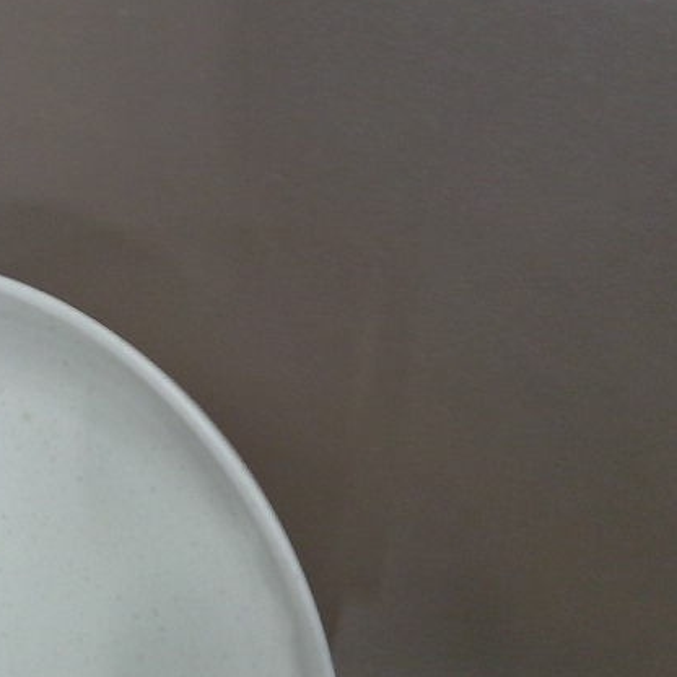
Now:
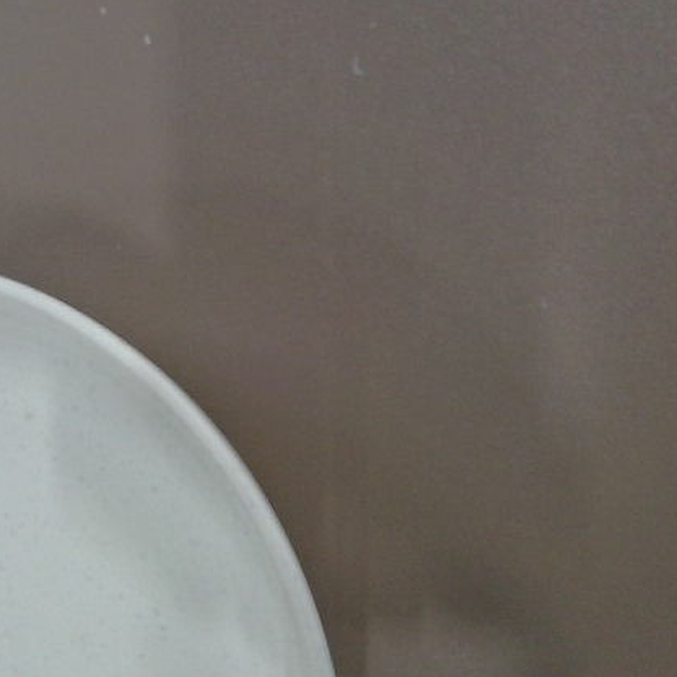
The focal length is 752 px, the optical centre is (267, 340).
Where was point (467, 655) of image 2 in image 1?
out of view
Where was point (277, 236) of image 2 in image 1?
out of view
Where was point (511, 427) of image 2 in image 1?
out of view
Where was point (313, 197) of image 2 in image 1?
out of view
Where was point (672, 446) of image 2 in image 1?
out of view
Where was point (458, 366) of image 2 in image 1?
out of view
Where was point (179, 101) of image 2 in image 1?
out of view
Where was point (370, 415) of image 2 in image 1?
out of view
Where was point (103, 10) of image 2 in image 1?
out of view
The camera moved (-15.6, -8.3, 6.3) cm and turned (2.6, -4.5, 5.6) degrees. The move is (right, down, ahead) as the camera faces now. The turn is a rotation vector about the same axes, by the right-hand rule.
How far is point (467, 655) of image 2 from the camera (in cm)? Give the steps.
Same point in image 1: out of view, so can't triangulate
Depth by eye ≈ 16.5 cm
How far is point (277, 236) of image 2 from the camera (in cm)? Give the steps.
Same point in image 1: out of view, so can't triangulate
Depth by eye ≈ 17.0 cm
